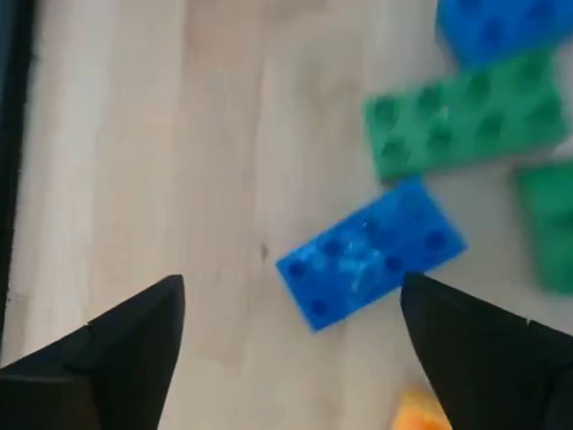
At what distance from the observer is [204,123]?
200 millimetres

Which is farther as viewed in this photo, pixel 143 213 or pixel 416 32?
pixel 143 213

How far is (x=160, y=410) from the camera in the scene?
0.282 feet

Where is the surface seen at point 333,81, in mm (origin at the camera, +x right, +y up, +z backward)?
(22, 62, -183)

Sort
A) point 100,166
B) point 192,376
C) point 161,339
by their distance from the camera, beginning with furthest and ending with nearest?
1. point 100,166
2. point 192,376
3. point 161,339

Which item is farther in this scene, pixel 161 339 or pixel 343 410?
pixel 343 410

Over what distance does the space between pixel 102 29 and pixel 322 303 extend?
207mm

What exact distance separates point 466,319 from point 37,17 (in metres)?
0.30

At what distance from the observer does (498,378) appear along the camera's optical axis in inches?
2.84

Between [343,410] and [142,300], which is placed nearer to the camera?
[142,300]

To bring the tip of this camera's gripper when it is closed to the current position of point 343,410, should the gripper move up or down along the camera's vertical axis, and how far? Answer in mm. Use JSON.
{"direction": "down", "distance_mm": 64}

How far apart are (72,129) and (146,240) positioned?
0.09 metres

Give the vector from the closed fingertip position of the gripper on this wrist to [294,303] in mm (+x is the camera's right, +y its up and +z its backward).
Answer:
(2, -20, -67)

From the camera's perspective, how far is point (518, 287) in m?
0.15

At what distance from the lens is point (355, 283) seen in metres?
0.15

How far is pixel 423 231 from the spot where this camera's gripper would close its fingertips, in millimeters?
63

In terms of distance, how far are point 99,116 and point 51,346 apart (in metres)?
0.19

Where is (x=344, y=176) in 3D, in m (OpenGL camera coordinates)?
(0.026, 0.017, -0.177)

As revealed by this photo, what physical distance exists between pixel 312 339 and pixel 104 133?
163 mm

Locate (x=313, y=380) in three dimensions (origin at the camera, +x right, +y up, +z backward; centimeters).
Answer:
(1.2, -7.3, -17.1)

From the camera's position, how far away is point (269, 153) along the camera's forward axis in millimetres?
188

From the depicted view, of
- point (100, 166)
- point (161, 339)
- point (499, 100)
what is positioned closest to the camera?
point (161, 339)

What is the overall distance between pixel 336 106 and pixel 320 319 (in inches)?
3.76

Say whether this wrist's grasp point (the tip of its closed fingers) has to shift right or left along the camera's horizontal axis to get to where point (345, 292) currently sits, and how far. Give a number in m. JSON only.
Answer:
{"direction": "right", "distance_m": 0.022}

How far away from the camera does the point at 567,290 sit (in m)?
0.14

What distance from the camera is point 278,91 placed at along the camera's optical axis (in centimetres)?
19.0

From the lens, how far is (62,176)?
8.80 inches
